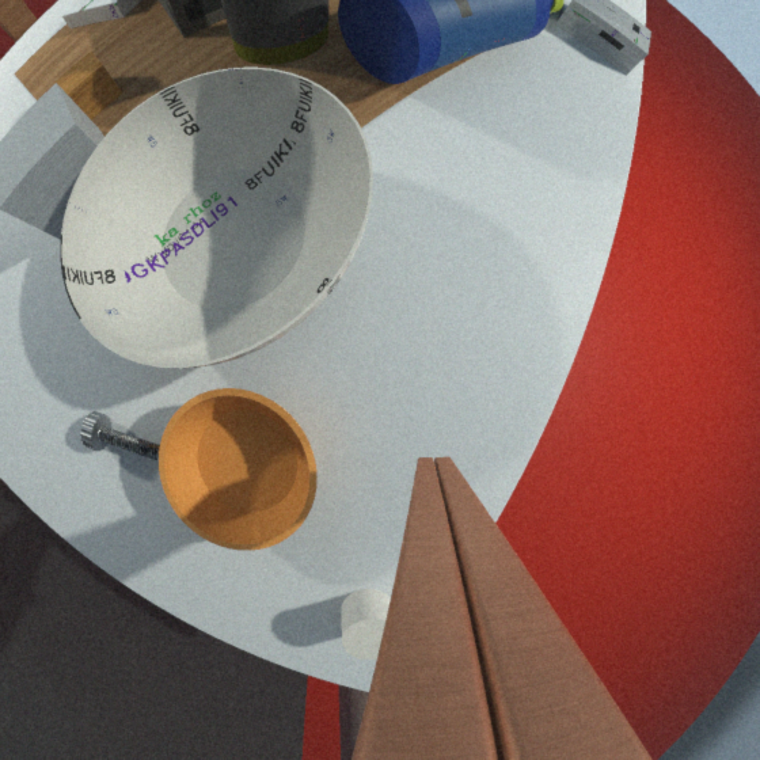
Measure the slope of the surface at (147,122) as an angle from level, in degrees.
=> about 81 deg
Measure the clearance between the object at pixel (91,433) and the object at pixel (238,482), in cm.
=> about 1.0 centimetres
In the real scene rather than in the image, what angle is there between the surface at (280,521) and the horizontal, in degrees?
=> about 71 deg
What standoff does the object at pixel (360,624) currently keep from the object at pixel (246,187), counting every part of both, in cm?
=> about 12.6 centimetres
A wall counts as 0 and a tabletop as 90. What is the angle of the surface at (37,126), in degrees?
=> about 90 deg
